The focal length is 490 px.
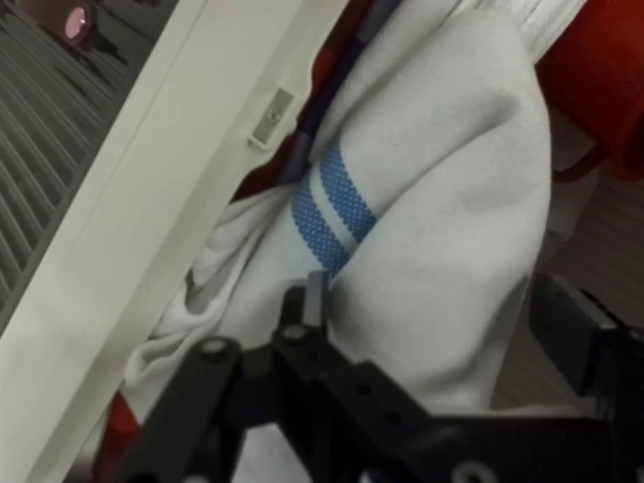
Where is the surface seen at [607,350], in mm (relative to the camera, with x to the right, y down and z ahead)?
(73, 28, 124)

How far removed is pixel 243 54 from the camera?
16.9 centimetres

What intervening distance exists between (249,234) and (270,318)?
3.6cm

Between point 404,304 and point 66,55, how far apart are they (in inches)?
8.42

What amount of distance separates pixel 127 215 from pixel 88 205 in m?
0.028

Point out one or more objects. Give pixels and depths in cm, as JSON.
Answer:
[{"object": "red mug", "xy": [641, 80], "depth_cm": 16.7}]

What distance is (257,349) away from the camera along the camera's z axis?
0.122m

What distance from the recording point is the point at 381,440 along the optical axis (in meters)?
0.081

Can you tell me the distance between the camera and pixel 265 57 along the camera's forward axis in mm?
164

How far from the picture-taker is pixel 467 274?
0.146 meters

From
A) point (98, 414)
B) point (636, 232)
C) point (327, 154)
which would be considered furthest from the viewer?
point (636, 232)

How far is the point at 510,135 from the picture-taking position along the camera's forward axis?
0.137 m

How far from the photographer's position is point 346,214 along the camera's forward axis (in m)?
0.160

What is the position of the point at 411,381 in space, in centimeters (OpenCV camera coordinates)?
(2.7, 4.3, 14.9)

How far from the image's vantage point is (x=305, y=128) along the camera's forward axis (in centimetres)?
20.2

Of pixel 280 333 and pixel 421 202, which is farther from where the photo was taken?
pixel 421 202

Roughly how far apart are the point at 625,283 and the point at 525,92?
0.827ft

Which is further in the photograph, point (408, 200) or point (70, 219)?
point (70, 219)
